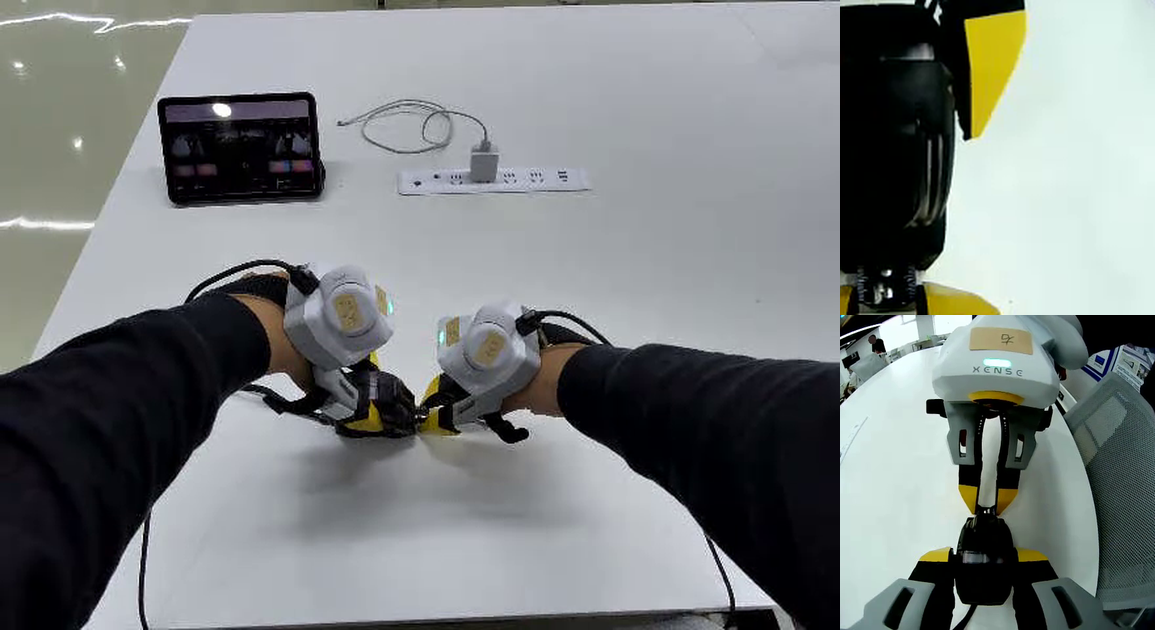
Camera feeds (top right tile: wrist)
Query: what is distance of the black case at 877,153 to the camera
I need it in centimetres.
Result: The black case at 877,153 is at a depth of 8.7 cm.
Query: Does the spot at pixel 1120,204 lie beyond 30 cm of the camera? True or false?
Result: false
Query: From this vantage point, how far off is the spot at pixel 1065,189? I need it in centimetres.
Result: The depth of the spot at pixel 1065,189 is 17.9 cm.
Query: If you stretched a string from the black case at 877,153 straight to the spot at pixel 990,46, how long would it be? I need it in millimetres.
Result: In the real scene, the black case at 877,153 and the spot at pixel 990,46 are separated by 48 mm, point to point.
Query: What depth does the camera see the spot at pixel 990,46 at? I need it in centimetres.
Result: The camera sees the spot at pixel 990,46 at a depth of 10.3 cm.
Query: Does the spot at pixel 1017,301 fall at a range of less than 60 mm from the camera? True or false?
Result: false
